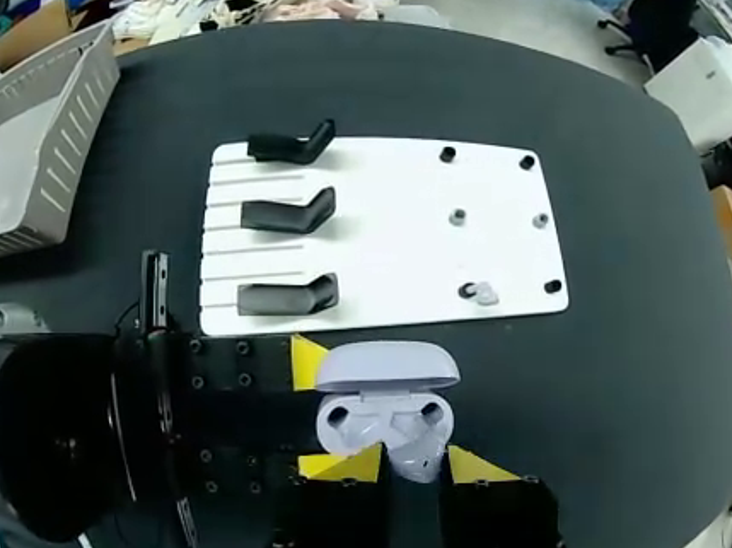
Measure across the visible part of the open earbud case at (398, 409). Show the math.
Real size ≈ 4.6 cm
Edge pixels: (322, 399), (452, 416)
Size in the image = √((452 − 322)² + (416 − 399)²) = 131 px
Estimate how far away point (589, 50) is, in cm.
160.7
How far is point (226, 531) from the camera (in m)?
0.21
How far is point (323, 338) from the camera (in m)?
0.25
